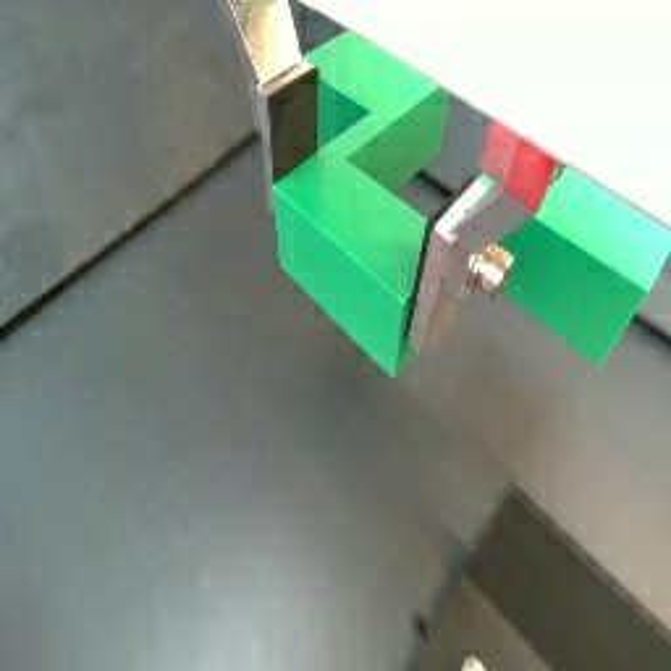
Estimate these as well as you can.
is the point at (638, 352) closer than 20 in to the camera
Yes.
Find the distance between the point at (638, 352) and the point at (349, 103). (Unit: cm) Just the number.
21.5
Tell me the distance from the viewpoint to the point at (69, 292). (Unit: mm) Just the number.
280
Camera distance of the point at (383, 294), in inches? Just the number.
5.2
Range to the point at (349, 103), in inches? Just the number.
7.5
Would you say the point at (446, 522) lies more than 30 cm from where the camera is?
No.
